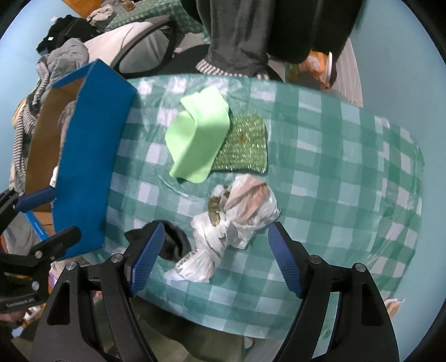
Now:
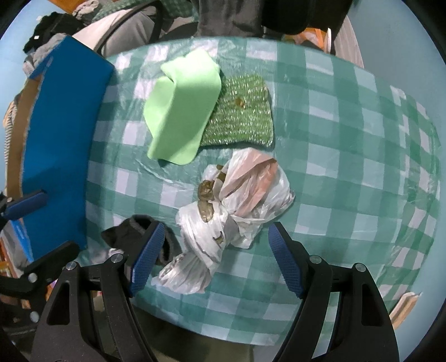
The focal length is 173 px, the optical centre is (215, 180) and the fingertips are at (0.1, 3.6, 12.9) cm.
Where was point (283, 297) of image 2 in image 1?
[272, 292]
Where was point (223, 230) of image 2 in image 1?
[226, 232]
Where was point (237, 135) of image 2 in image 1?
[239, 163]
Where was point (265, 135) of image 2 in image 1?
[260, 164]
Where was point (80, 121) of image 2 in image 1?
[107, 137]
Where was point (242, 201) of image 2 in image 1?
[240, 212]
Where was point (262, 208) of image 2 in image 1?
[255, 218]
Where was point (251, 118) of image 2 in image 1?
[250, 151]
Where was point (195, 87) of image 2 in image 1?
[211, 126]
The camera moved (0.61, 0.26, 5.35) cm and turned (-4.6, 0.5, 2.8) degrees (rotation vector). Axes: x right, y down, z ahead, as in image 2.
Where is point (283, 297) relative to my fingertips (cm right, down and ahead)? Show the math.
In image 1: (272, 292)
Lens distortion: too large to triangulate
Depth ≈ 14.8 cm
Right of the camera ≈ 7.5 cm
Down from the camera ≈ 13.1 cm
From the fingertips = (right, down, depth) - fingertips = (7.5, 13.1, 14.8) - (0.1, 3.6, 12.9) = (7.4, 9.5, 1.9) cm
Between the fingers? no
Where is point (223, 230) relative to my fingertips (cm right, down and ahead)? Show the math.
In image 1: (226, 232)
Lens distortion: small
Without the rotation = (226, 232) rotated by (4.6, -0.5, -2.8) degrees = (226, 217)
Disparity in y = 217 - 230 = -13 px
Pixels from centre = 217 - 180 = 37 px
Depth = (focal length * move down - pixels from centre * move ahead) / disparity = (173 * 0.26 - 37 * 5.35) / (-13) = (44.98 - 197.95) / (-13) = -152.97 / (-13) = 11.8 cm
Right of the camera = (x - centre x) * depth / focal length = (223 - 215) * 11.8 / 173 = 0.5 cm
Down from the camera = (y - centre y) * depth / focal length = (230 - 180) * 11.8 / 173 = 3.4 cm
From the fingertips = (right, down, depth) - fingertips = (0.5, 3.4, 11.8) - (0.1, 3.6, 12.9) = (0.4, -0.2, -1.1) cm
Between the fingers? yes
